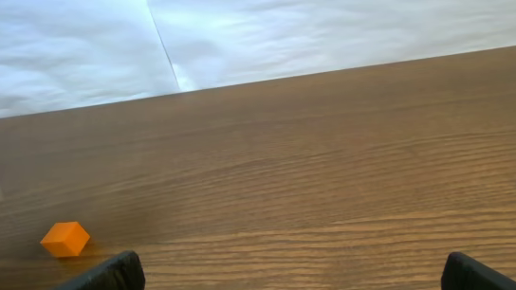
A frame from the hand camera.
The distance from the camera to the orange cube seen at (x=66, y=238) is 317 millimeters.
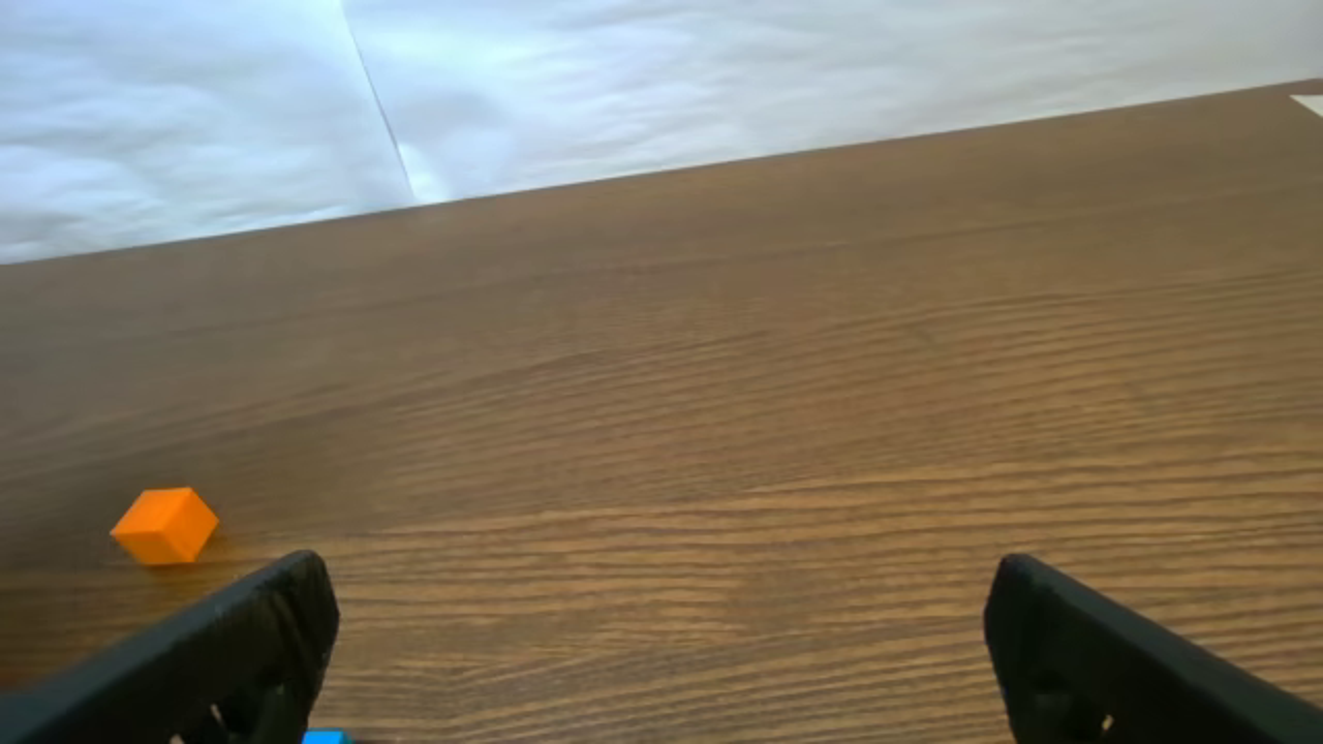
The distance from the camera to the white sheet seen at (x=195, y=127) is 584 millimeters.
